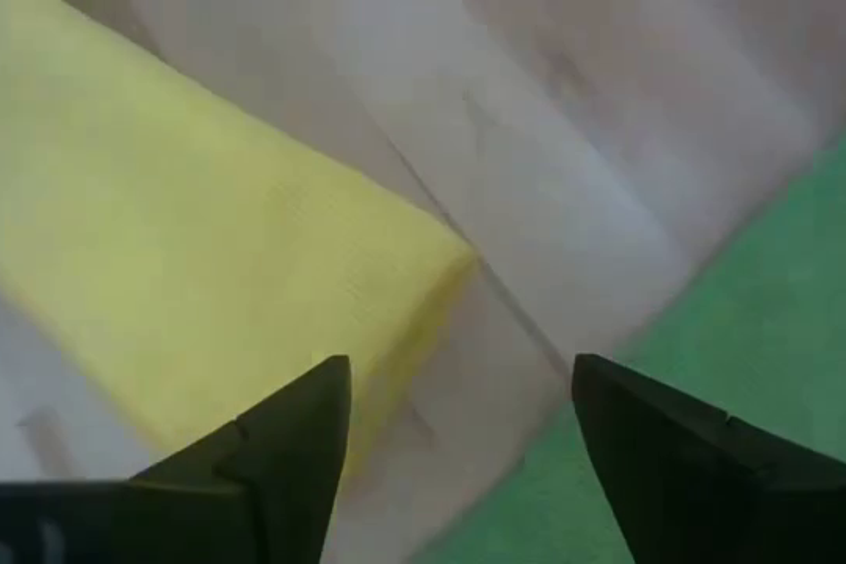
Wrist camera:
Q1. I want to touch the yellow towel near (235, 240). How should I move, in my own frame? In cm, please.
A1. 6.4 cm left, 1.4 cm up and 5.2 cm forward in the gripper frame.

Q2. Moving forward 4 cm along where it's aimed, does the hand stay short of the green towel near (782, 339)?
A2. no

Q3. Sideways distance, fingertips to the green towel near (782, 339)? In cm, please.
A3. 8.4 cm right, approximately.

